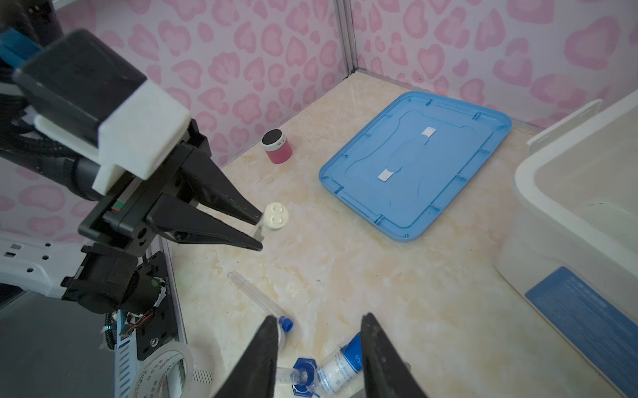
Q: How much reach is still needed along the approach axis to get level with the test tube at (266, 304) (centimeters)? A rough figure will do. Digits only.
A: 20
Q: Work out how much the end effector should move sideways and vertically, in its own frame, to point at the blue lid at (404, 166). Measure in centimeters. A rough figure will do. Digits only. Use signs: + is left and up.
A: (-18, -6)
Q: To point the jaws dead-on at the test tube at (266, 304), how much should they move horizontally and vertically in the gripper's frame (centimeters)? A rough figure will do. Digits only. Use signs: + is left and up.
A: (+8, -23)
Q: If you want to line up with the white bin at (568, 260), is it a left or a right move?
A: right
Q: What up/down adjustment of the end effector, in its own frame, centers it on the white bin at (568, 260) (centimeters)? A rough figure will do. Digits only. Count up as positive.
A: -4
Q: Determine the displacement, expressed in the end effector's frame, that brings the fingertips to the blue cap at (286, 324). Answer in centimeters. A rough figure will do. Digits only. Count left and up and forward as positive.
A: (+4, -22, +16)
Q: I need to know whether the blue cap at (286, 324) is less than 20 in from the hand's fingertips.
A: Yes.
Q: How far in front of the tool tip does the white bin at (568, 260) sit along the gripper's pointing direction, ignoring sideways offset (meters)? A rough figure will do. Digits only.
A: 0.08
